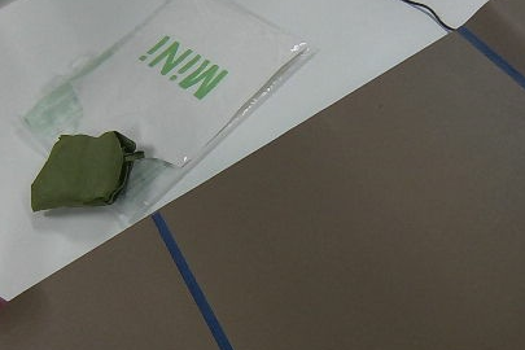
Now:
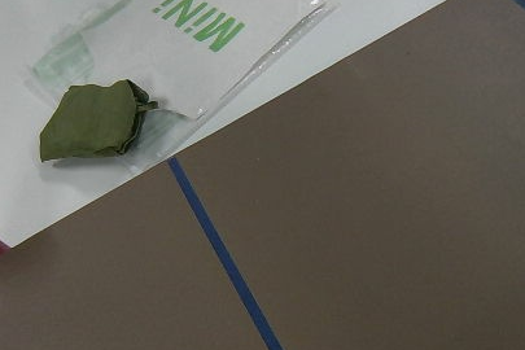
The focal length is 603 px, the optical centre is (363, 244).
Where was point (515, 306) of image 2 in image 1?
out of view
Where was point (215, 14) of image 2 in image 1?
[199, 62]
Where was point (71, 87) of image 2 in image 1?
[61, 136]
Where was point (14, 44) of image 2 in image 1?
[7, 94]
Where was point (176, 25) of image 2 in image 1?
[162, 73]
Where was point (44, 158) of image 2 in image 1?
[36, 209]
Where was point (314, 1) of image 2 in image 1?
[294, 48]
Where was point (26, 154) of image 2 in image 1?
[19, 204]
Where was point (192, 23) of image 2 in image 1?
[177, 71]
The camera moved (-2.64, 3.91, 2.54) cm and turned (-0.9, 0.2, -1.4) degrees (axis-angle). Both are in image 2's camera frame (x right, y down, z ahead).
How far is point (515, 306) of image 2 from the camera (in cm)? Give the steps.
Match in image 1: out of view, so can't triangulate
Depth by eye ≈ 48.3 cm
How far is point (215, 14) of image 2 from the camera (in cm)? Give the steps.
Match in image 1: (199, 62)
Lens distortion: small
Without the rotation = (199, 62) rotated by (0.9, -0.2, 1.4) degrees = (201, 47)
Disparity in y = 47 - 14 = 33 px
Pixels from centre = 47 - 244 = -197 px
Depth = (focal length × move down - pixels from centre × move ahead) / disparity = (603 × 3.91 - (-197) × 2.54) / 33 = (2357.73 - (-500.38)) / 33 = 2858.11 / 33 = 86.6 cm
